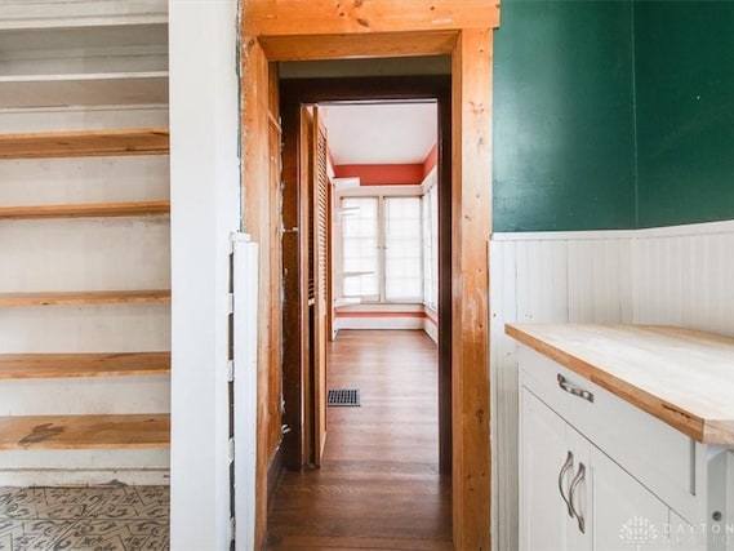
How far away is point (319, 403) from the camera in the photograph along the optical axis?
7.77ft

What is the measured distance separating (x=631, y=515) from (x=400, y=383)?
3.15 meters

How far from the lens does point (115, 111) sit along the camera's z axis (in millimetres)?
1874

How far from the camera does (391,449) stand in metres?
2.52

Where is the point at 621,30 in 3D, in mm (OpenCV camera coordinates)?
(977, -946, 1565)

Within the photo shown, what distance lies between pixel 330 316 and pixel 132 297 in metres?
2.81

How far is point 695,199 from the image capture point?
4.18 feet

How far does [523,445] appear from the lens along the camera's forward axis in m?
1.23

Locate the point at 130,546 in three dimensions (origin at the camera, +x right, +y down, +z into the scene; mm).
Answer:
(-938, 1075, 1517)

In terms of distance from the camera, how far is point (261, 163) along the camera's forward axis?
1625 millimetres

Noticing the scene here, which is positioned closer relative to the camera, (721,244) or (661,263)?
(721,244)

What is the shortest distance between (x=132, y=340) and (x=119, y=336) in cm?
7

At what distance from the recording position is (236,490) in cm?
145

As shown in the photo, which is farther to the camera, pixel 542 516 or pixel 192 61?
pixel 192 61

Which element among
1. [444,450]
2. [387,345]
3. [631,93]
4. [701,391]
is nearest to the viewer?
[701,391]

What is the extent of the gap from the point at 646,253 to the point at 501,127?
713 mm

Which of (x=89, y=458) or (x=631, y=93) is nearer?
(x=631, y=93)

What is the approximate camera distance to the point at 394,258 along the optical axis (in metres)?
6.84

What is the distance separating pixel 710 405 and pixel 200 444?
4.44ft

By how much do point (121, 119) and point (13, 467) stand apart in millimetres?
1817

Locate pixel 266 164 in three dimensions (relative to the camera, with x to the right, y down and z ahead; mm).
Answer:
(-447, -489, 1715)

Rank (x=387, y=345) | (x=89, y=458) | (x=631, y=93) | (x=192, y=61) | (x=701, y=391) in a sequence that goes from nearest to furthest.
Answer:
1. (x=701, y=391)
2. (x=192, y=61)
3. (x=631, y=93)
4. (x=89, y=458)
5. (x=387, y=345)

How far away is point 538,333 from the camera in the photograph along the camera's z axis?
1.12 metres
